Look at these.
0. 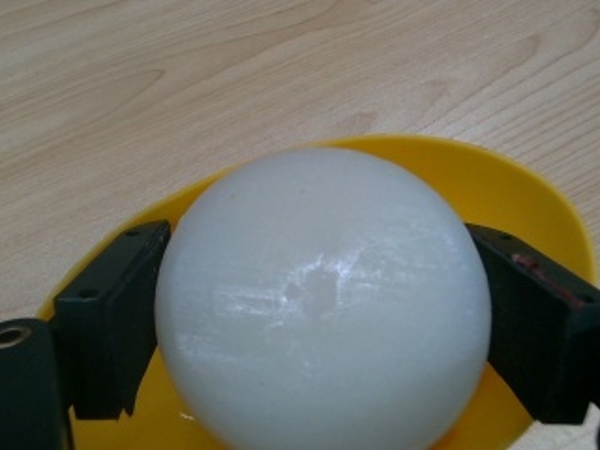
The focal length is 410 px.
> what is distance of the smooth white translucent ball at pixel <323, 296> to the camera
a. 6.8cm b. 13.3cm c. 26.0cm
a.
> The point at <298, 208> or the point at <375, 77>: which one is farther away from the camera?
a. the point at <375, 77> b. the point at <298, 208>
a.
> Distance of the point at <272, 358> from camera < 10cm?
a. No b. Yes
b.
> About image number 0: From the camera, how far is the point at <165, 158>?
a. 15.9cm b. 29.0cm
a.
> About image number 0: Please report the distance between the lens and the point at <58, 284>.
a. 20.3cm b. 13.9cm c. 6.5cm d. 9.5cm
b.
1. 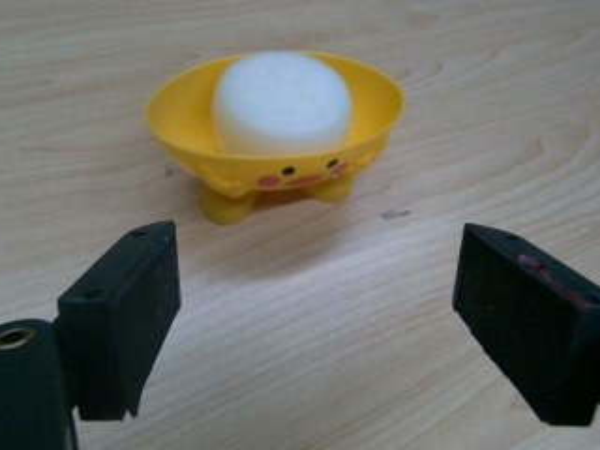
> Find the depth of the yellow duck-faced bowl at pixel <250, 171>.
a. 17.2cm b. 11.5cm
a.
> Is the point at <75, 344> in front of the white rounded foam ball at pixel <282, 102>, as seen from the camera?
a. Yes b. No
a.
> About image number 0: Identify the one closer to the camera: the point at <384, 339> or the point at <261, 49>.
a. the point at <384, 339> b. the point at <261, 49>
a.
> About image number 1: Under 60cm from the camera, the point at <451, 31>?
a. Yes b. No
a.
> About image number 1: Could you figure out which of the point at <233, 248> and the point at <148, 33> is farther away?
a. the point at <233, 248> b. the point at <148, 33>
b.
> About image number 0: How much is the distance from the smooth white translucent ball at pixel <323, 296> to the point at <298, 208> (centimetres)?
1.7cm
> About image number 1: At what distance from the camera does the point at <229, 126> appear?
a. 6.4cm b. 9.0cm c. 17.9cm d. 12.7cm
c.
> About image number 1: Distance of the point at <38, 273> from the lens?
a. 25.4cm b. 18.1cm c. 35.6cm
b.
